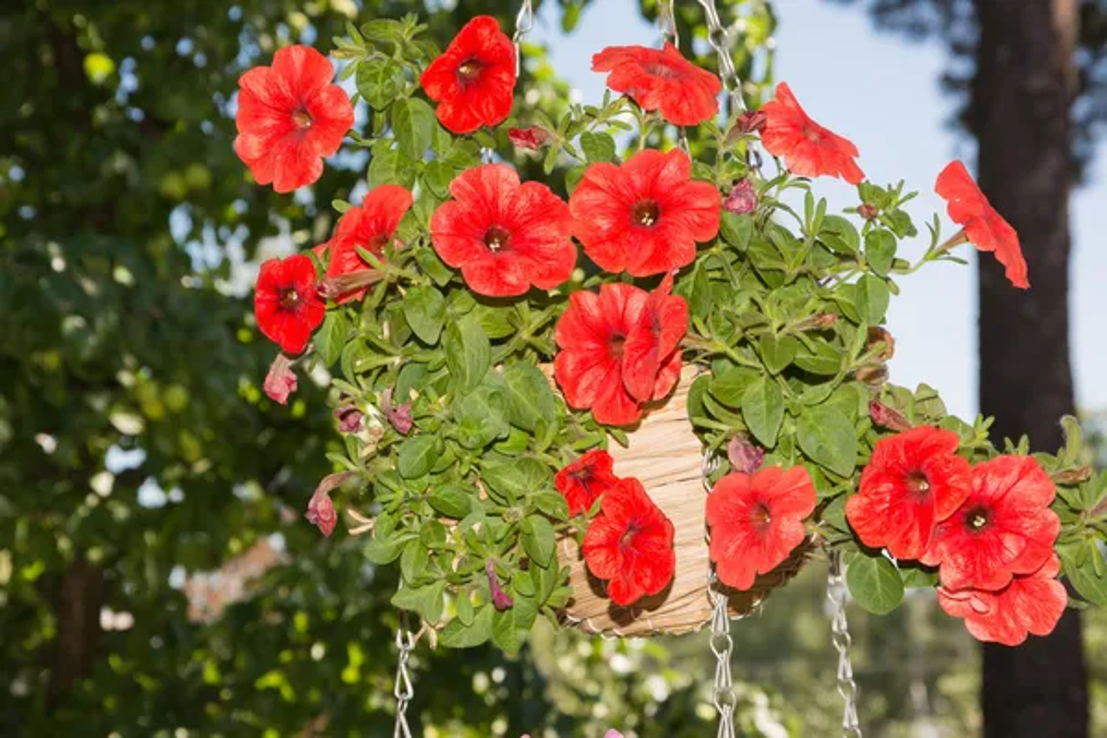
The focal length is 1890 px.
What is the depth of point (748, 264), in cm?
97.2
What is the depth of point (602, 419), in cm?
93.3
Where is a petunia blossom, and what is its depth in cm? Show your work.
Position in the image: (290, 119)
Opposite edges: (275, 189), (307, 47)
Size in pixels = sqrt((307 - 275)^2 + (189 - 47)^2) = 146 px
Physical size ≈ 7.6 cm
Distance = focal length * physical size / size in pixels = 1890 * 7.6 / 146 = 98.4 cm
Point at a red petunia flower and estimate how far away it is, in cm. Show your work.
Position in the image: (644, 213)
Opposite edges: (576, 218), (720, 205)
Size in pixels = sqrt((720 - 576)^2 + (218 - 205)^2) = 145 px
Physical size ≈ 7.1 cm
Distance = focal length * physical size / size in pixels = 1890 * 7.1 / 145 = 92.5 cm
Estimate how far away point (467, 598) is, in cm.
95.9
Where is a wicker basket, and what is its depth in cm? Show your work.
Position in the image: (685, 508)
Opposite edges: (654, 633), (685, 368)
Size in pixels = sqrt((685 - 654)^2 + (633 - 368)^2) = 267 px
Physical size ≈ 13.7 cm
Distance = focal length * physical size / size in pixels = 1890 * 13.7 / 267 = 97.0 cm
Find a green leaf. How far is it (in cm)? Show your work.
Position in the image: (467, 353)
Opposite edges: (465, 316), (469, 390)
Size in pixels = sqrt((469 - 465)^2 + (390 - 316)^2) = 74 px
Physical size ≈ 3.7 cm
Distance = focal length * physical size / size in pixels = 1890 * 3.7 / 74 = 94.5 cm
